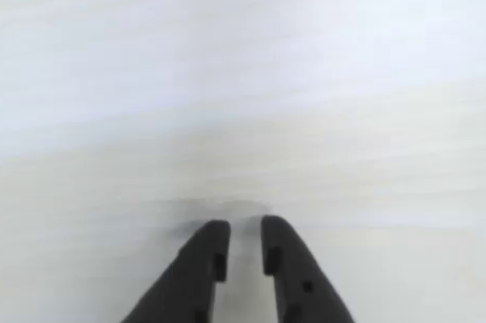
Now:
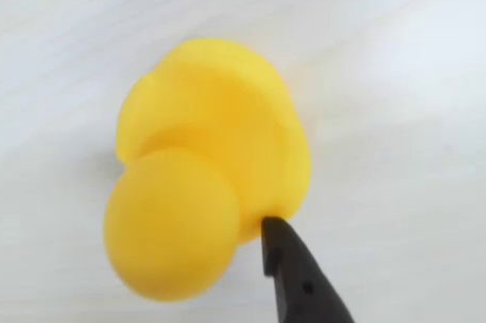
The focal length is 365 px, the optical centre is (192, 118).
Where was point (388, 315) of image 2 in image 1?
out of view
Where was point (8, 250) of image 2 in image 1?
out of view
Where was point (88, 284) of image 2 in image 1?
out of view
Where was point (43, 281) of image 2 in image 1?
out of view
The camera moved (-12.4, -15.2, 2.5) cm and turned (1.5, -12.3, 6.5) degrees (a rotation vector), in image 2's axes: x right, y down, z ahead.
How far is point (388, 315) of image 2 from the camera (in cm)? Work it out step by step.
In image 1: out of view, so can't triangulate
Depth by eye ≈ 12.7 cm
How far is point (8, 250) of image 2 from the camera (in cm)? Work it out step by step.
In image 1: out of view, so can't triangulate
Depth by eye ≈ 18.5 cm
